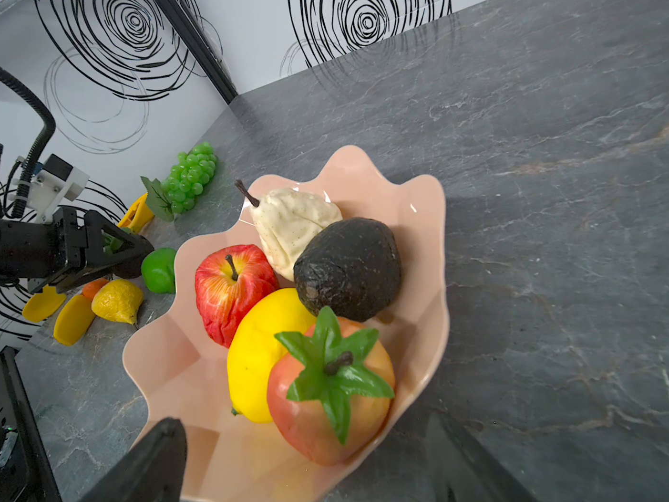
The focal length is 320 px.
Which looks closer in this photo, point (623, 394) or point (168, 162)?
point (623, 394)

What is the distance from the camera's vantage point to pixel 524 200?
24.5 centimetres

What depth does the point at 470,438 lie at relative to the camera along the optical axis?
8.4 cm

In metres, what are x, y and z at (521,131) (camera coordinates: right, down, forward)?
(0.155, -0.094, 0.286)

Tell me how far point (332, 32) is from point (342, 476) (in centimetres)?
70.4

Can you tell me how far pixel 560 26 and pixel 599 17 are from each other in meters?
0.030

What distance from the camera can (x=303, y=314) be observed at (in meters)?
0.196

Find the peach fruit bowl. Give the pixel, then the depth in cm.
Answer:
[174, 360], 24.5 cm

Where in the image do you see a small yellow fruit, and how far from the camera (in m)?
[117,300], 0.373 m

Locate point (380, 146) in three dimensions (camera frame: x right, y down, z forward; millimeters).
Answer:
(49, -111, 371)

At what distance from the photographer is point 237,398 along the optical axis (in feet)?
0.623

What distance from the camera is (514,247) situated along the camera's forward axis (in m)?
0.227

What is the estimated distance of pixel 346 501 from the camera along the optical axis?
0.179m

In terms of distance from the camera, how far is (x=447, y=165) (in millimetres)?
302

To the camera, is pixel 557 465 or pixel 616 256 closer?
pixel 557 465

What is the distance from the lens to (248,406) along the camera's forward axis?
18.5 cm

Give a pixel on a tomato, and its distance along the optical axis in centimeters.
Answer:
[328,390], 12.5 centimeters

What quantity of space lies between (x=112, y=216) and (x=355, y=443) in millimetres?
754

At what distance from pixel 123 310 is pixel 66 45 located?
1.857ft
